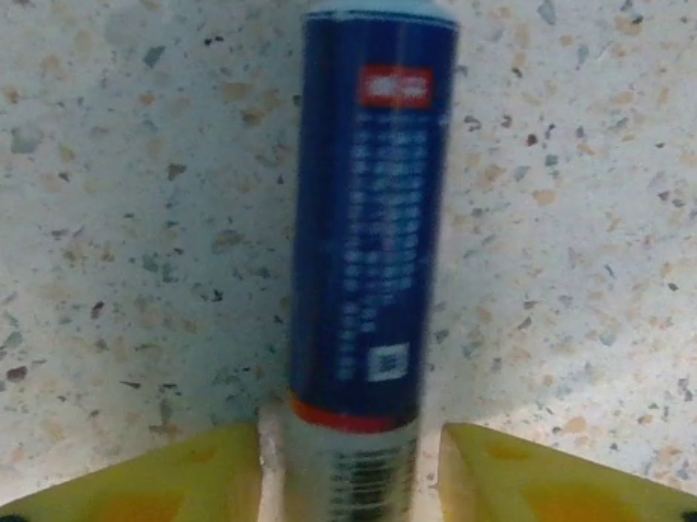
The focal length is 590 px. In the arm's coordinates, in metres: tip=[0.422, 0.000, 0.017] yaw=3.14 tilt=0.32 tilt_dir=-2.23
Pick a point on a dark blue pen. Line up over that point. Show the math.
Dark blue pen: at (371, 213)
Where the gripper would land: (348, 453)
Error right in the image ~ -0.001 m
Error up in the image ~ 0.041 m
Image right, in the arm's axes = (cos(yaw), sin(yaw)) = (cos(3.14), sin(3.14)) = (-1.000, 0.002)
Image up, in the arm's axes = (-sin(yaw), cos(yaw)) = (-0.002, -1.000)
Move = error right * image right + error up * image up = -0.001 * (-1.000, 0.002) + 0.041 * (-0.002, -1.000) = (0.001, -0.041) m
Goal = tip + move = (0.422, 0.000) + (0.001, -0.041) = (0.423, -0.041) m
Length of the move = sqrt(0.001**2 + (-0.041)**2) = 0.041 m
Lined up already (within 0.02 m)? 0.041 >= 0.02, so no
